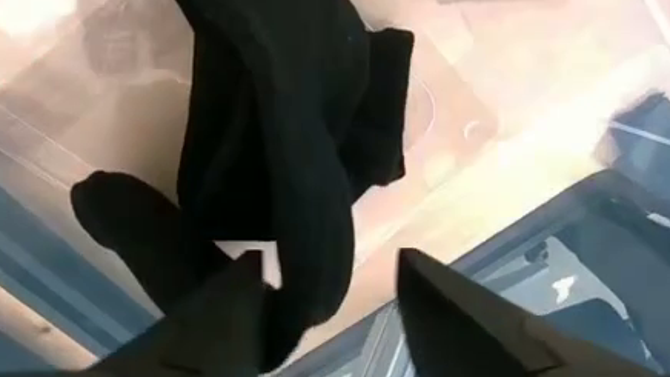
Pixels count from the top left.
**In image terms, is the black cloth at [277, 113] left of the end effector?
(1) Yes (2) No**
1

